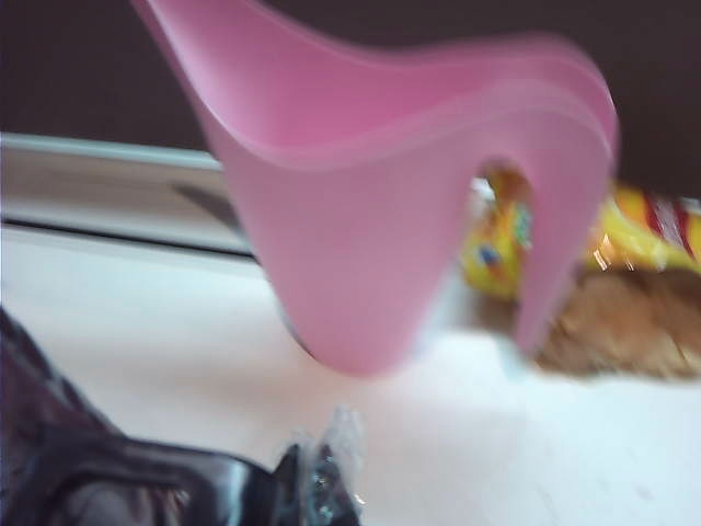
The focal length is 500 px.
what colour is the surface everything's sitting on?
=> white
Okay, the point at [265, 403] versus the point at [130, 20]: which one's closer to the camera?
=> the point at [265, 403]
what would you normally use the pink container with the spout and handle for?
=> pouring liquid, like water
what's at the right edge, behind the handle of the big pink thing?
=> a shiny yellow snack-style packet
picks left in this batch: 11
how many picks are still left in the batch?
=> 11 picks
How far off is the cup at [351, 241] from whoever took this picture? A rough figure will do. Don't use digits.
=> ten inches
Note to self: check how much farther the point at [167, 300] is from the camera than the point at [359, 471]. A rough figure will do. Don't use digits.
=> four inches
